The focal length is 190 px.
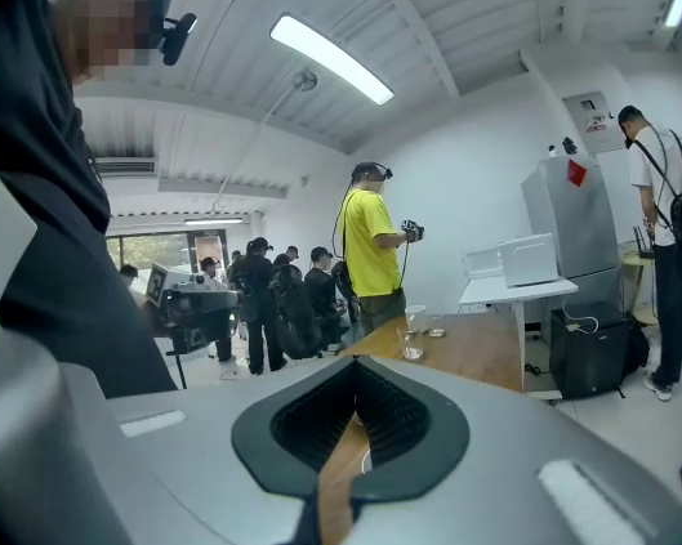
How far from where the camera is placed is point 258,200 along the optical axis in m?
4.079

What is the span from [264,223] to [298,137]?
3.056m

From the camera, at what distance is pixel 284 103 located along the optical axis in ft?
5.386

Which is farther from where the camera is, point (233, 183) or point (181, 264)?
point (181, 264)

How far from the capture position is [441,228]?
194.6cm

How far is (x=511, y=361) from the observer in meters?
0.381

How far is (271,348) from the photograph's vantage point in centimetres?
220.8

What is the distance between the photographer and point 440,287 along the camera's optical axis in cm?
206.6

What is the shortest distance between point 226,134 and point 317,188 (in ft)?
5.591

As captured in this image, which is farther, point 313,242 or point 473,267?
point 313,242

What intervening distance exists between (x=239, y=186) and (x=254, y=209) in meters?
1.324

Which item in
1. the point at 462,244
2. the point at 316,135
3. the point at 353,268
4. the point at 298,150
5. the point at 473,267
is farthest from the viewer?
the point at 298,150

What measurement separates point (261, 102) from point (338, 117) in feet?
3.170

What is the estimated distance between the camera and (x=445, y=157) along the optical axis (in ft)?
5.731

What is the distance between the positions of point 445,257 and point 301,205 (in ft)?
9.120

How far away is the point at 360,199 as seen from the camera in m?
1.078

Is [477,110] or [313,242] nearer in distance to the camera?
[477,110]

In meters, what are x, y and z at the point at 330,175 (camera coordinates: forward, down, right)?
(2.973, -1.589, -0.188)

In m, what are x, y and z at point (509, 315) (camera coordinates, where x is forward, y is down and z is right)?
(0.624, 0.189, 0.678)

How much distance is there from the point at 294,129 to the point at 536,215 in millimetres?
2651

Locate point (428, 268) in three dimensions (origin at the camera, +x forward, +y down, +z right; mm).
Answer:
(2133, -35, 1020)

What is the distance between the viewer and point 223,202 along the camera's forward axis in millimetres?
3746

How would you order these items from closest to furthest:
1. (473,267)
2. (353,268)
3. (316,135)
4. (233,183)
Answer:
(353,268), (473,267), (316,135), (233,183)
